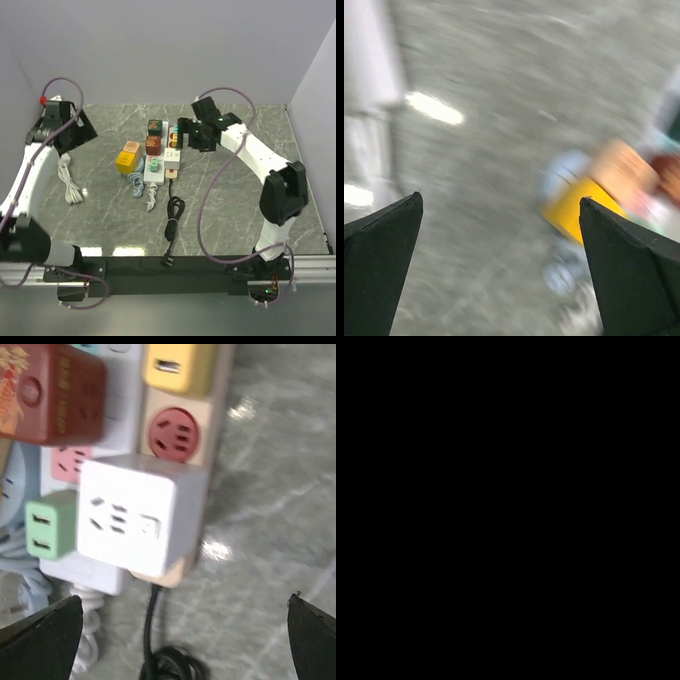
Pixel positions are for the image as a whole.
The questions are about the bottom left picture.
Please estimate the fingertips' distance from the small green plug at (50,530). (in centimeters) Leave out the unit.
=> 13.1
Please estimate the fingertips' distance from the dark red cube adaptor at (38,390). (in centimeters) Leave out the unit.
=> 14.3
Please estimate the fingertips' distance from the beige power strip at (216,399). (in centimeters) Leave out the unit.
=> 15.1
